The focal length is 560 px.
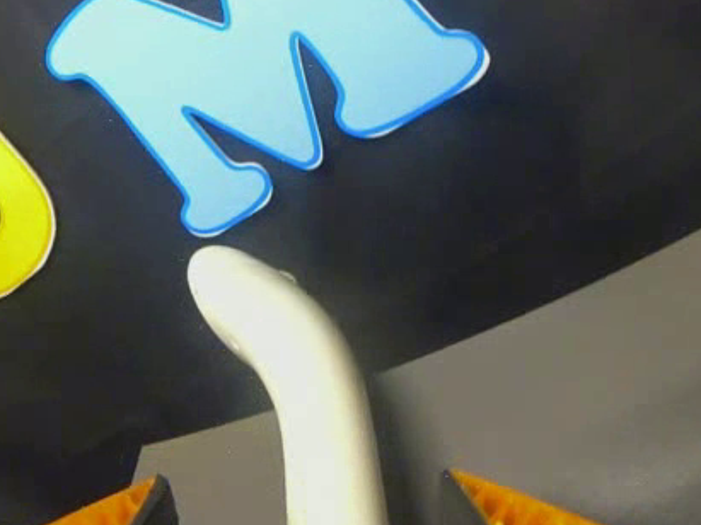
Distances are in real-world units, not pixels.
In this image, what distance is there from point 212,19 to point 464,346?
15.62 inches

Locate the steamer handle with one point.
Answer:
(319,467)

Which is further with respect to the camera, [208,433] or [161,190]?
[161,190]

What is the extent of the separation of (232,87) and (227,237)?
18.0cm

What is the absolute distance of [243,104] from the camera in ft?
1.637

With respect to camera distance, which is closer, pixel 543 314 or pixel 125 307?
pixel 543 314

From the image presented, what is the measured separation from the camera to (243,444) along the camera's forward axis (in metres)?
0.296

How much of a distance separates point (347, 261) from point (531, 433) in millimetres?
387

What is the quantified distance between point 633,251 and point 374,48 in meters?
0.368

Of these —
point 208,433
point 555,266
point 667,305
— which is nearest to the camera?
point 667,305

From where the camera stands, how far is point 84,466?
745 millimetres

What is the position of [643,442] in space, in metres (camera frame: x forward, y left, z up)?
(0.178, -0.111, -0.077)

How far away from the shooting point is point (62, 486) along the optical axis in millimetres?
761

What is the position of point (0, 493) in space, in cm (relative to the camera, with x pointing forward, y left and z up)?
(73.1, 57.6, -45.7)

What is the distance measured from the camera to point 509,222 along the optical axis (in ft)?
1.799

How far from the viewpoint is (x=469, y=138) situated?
50.6 cm

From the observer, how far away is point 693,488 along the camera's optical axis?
152mm

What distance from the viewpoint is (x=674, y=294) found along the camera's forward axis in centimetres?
22.1
